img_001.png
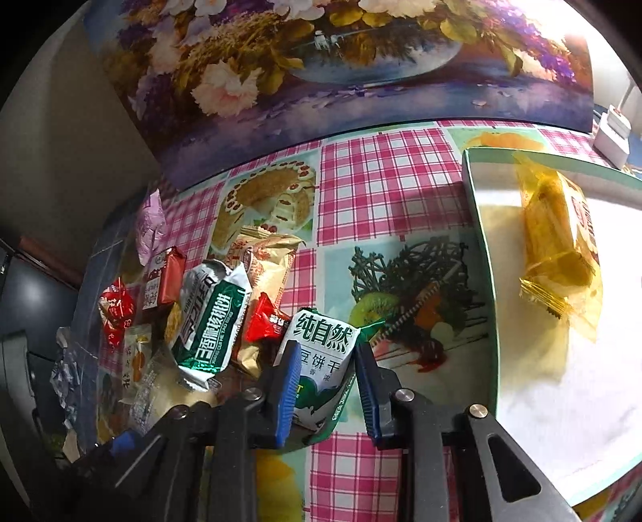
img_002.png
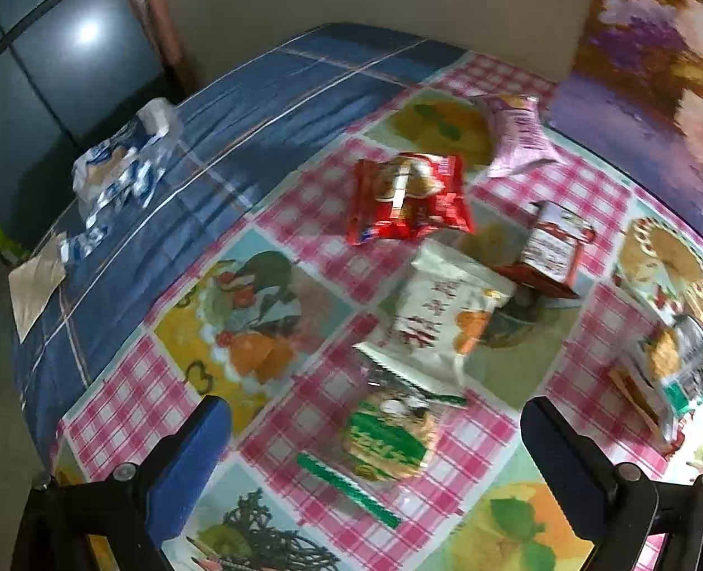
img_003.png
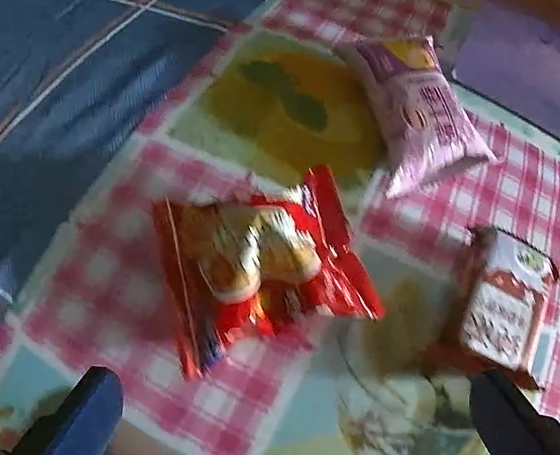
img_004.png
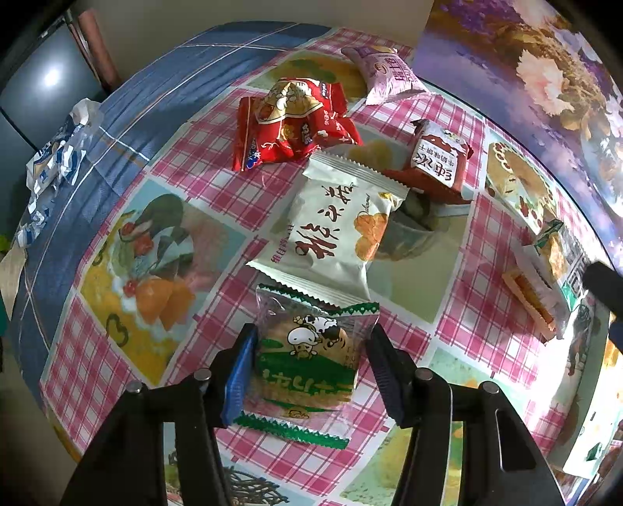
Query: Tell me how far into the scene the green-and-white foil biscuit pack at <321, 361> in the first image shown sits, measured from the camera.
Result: In camera coordinates, the green-and-white foil biscuit pack at <321, 361> in the first image shown has a depth of 4.5 inches.
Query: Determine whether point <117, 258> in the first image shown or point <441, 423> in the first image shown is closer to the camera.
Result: From the camera's viewpoint, the closer of point <117, 258> in the first image shown and point <441, 423> in the first image shown is point <441, 423> in the first image shown.
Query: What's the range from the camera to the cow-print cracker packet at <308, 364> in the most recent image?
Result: The z-distance from the camera to the cow-print cracker packet at <308, 364> in the most recent image is 3.9 inches.
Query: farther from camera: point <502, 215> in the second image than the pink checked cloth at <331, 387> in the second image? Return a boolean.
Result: True
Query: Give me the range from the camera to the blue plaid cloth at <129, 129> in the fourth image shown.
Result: Along the camera's viewing axis, the blue plaid cloth at <129, 129> in the fourth image shown is 7.1 inches out.
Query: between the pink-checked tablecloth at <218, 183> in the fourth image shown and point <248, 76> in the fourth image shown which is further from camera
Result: Of the pink-checked tablecloth at <218, 183> in the fourth image shown and point <248, 76> in the fourth image shown, the more remote from the camera is point <248, 76> in the fourth image shown.
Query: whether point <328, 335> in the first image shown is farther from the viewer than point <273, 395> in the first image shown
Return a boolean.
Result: True
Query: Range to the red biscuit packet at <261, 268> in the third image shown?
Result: The distance from the camera to the red biscuit packet at <261, 268> in the third image shown comes out to 6.1 inches.
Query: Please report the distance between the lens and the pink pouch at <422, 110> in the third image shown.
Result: The depth of the pink pouch at <422, 110> in the third image shown is 7.9 inches.
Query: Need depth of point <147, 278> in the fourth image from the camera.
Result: Point <147, 278> in the fourth image lies at roughly 5.3 inches from the camera.
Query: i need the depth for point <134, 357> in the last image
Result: The z-distance from the camera to point <134, 357> in the last image is 4.7 inches.
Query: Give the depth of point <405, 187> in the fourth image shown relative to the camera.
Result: Along the camera's viewing axis, point <405, 187> in the fourth image shown is 5.4 inches out.
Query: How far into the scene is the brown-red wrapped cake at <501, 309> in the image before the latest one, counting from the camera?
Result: Relative to the camera, the brown-red wrapped cake at <501, 309> in the image before the latest one sits at a depth of 6.5 inches.
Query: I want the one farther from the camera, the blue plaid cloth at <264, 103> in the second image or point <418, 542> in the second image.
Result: Seen from the camera, of the blue plaid cloth at <264, 103> in the second image and point <418, 542> in the second image the further one is the blue plaid cloth at <264, 103> in the second image.
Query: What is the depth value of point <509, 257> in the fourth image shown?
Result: Point <509, 257> in the fourth image shown sits 5.4 inches from the camera.
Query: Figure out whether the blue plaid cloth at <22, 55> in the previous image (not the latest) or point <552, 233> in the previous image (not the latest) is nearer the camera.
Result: Comparing how far point <552, 233> in the previous image (not the latest) and the blue plaid cloth at <22, 55> in the previous image (not the latest) are from the camera, the nearer is point <552, 233> in the previous image (not the latest).
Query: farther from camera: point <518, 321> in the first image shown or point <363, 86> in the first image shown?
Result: As for point <518, 321> in the first image shown and point <363, 86> in the first image shown, the farther away is point <363, 86> in the first image shown.
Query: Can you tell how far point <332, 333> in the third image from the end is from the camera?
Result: Point <332, 333> in the third image from the end has a depth from the camera of 8.5 inches.
